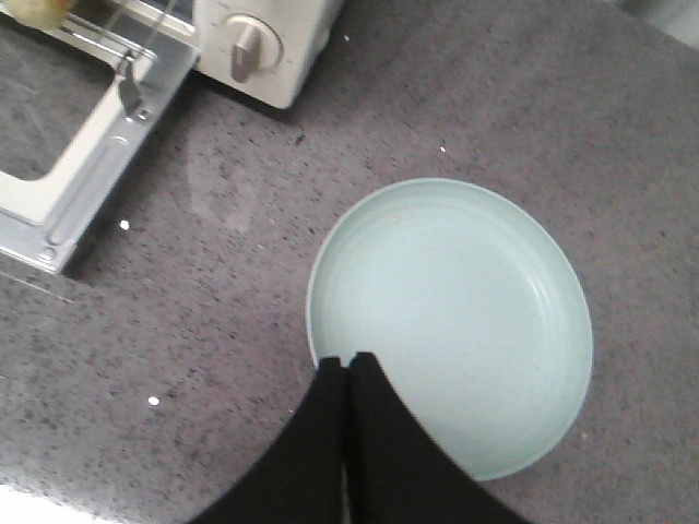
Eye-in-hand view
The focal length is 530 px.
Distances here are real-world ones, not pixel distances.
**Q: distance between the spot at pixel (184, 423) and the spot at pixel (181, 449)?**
14 mm.

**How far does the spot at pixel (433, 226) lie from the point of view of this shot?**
390 mm.

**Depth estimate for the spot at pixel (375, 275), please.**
366 mm.

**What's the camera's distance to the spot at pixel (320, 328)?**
335 mm.

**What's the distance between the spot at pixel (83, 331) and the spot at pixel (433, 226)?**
236 mm.

